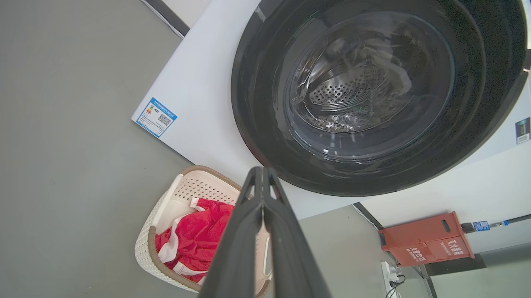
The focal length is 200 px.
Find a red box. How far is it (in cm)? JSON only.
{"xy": [427, 239], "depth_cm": 115.4}
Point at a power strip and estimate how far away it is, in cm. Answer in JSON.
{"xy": [391, 273], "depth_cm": 108.8}
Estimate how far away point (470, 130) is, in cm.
35.5
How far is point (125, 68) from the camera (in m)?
0.603
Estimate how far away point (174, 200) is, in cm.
51.3
